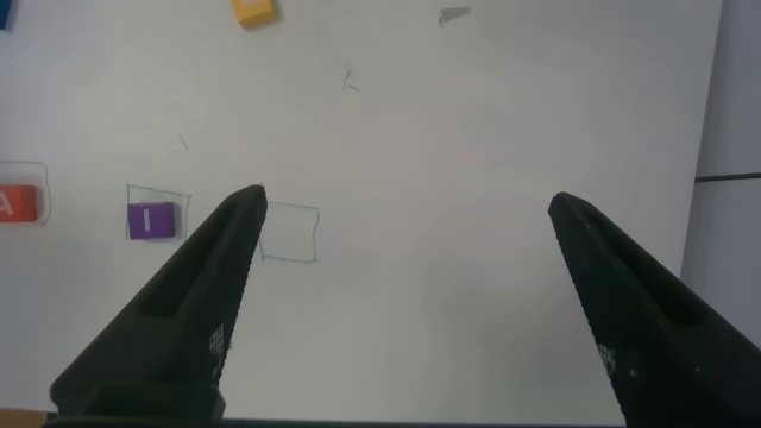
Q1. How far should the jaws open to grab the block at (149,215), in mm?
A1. 35

